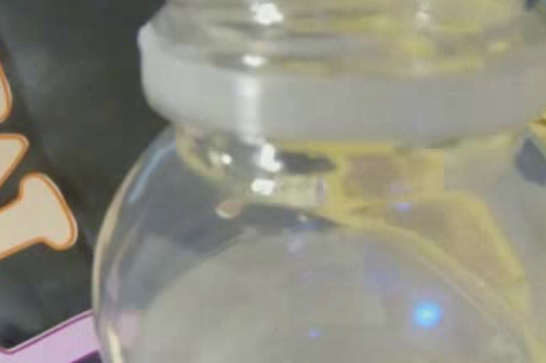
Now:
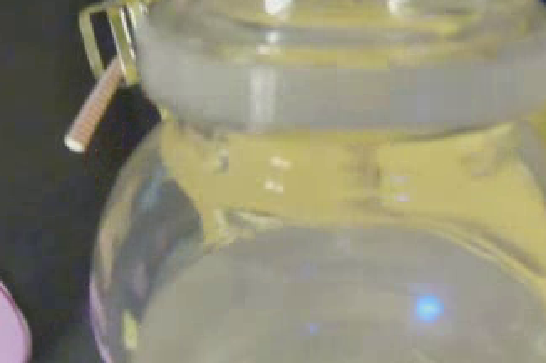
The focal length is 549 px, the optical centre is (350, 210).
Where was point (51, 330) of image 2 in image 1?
out of view
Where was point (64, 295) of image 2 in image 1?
hidden
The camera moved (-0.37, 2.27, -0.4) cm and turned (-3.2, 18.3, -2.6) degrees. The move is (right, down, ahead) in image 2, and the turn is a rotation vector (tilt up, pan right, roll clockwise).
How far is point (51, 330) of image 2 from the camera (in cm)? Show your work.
Match in image 1: out of view, so can't triangulate
Estimated depth ~ 71.0 cm
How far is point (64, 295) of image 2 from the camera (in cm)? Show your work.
Match in image 1: hidden, so can't triangulate
Estimated depth ~ 71.8 cm
